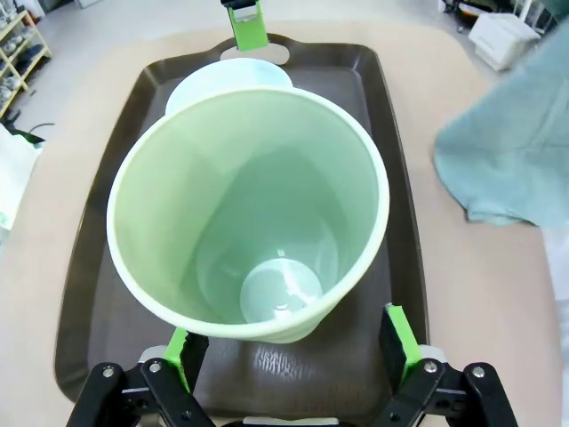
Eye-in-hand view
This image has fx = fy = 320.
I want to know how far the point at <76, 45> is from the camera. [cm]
approx. 218.8 cm

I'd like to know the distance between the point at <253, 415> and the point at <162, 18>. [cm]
approx. 284.2 cm

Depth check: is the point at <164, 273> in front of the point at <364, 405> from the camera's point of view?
yes

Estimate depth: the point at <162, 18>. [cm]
approx. 214.7 cm

